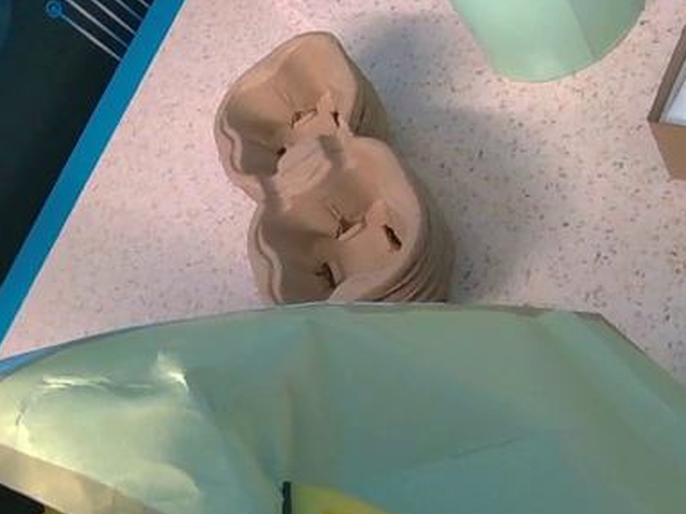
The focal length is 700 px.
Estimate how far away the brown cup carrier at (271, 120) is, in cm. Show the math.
Actual size ≈ 10.8 cm
Endpoints: (219, 147), (362, 75)
Size in pixels = √((362 - 219)² + (147 - 75)²) = 160 px
Depth = focal length · actual size / size in pixels = 700 · 10.8 / 160 = 47.3 cm
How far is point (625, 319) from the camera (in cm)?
35.8
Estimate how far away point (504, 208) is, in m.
0.427
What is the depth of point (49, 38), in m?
0.760
